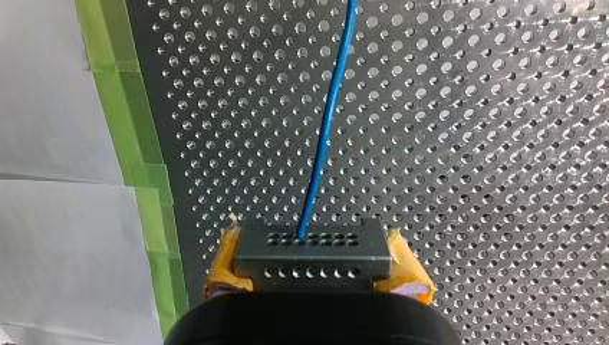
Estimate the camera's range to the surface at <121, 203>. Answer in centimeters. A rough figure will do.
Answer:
47
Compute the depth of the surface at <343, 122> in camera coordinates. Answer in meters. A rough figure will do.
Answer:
0.39
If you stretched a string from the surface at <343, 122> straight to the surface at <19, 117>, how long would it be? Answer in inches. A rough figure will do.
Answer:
13
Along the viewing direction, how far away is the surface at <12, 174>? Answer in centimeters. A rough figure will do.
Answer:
49
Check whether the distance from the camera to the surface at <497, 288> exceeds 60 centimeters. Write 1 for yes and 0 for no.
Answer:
0
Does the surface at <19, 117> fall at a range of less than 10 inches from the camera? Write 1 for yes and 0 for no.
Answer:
0
